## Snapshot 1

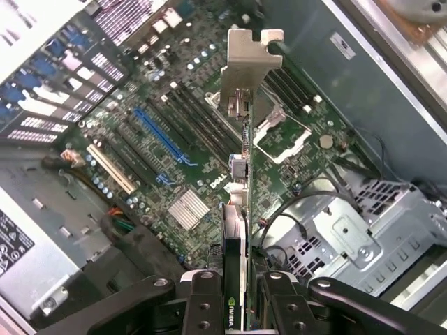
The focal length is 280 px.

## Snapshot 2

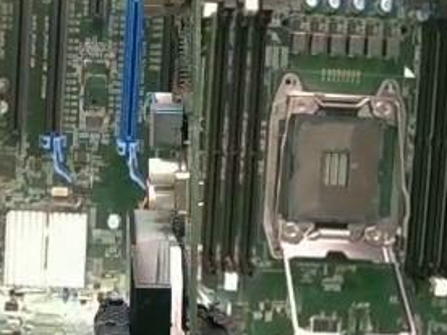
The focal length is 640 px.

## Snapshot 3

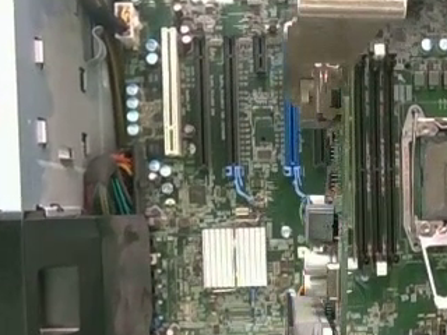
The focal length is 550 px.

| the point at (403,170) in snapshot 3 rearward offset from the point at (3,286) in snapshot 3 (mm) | 127 |
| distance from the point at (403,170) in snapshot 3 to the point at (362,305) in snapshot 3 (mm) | 99 |
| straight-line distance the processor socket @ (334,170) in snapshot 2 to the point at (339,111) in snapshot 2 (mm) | 33 |
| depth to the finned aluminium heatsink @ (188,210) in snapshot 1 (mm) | 383 |
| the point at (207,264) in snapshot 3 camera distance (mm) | 379 |
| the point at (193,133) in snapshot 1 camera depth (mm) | 386 |
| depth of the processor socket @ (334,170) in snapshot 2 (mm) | 366 |
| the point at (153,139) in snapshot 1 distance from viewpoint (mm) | 387 |
